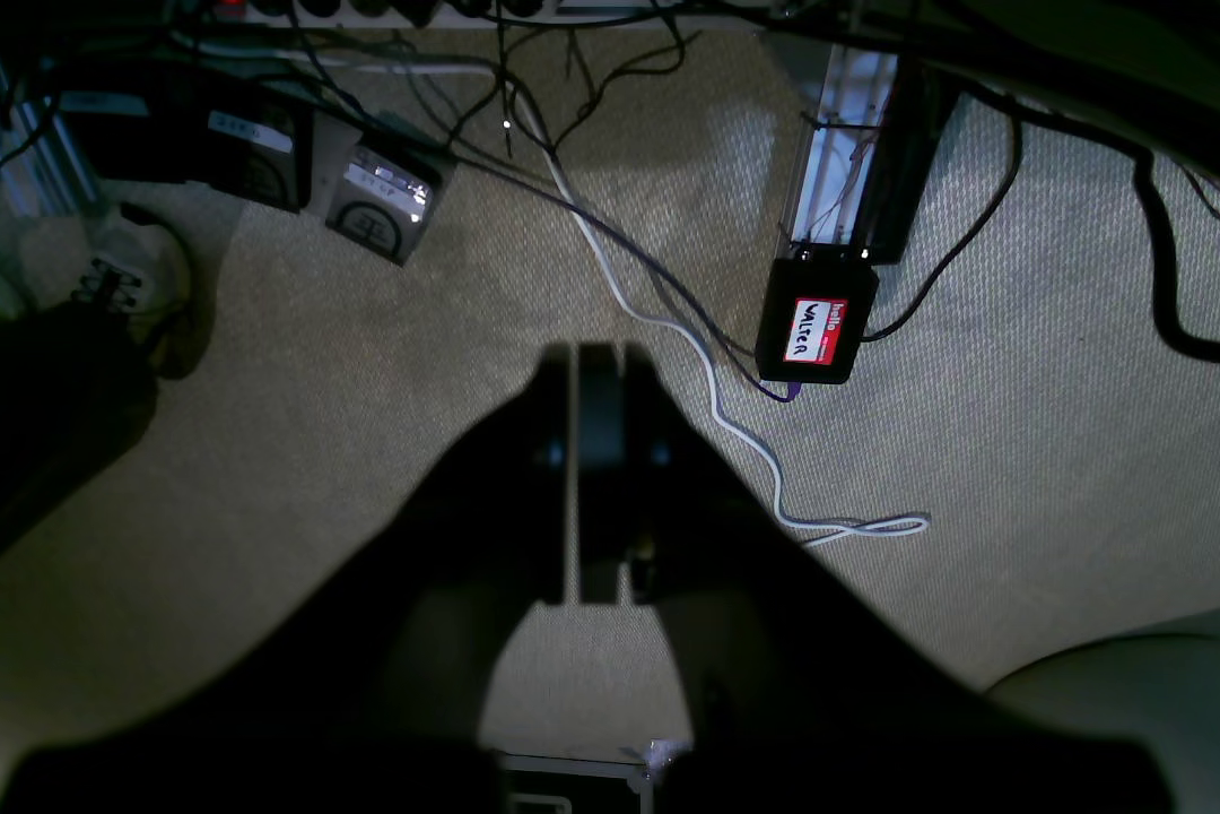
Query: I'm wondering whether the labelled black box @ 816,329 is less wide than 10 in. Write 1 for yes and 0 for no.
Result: 1
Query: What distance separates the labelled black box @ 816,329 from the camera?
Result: about 0.630 m
